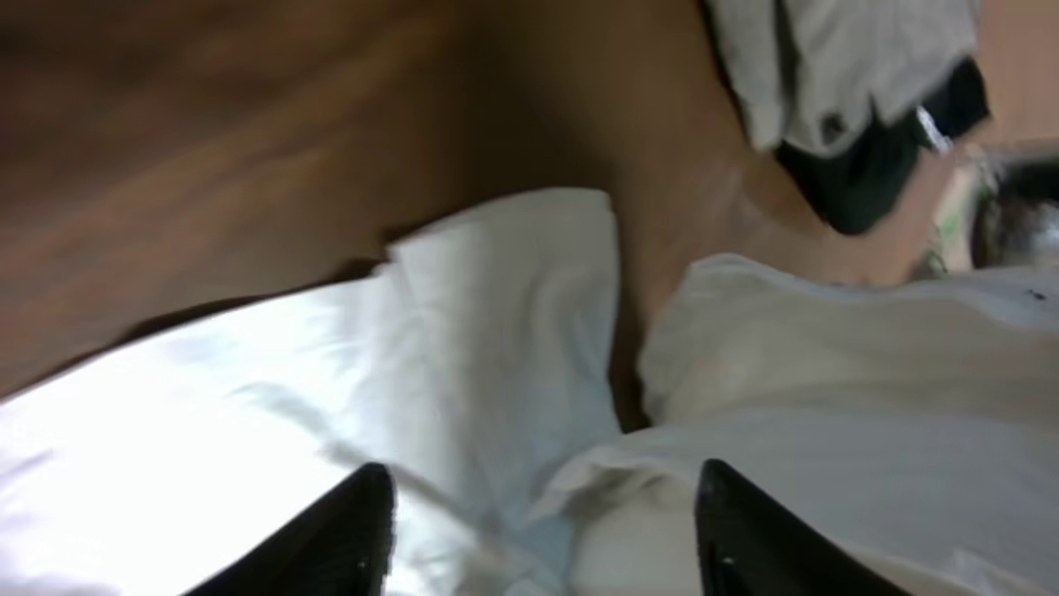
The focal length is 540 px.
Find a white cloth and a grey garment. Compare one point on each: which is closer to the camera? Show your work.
White cloth: at (424, 370), depth: about 23.3 cm
Grey garment: at (833, 60), depth: about 31.7 cm
Depths: 23.3 < 31.7
Answer: white cloth
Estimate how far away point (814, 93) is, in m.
0.323
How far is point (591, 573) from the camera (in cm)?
25.8
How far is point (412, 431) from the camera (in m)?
0.234
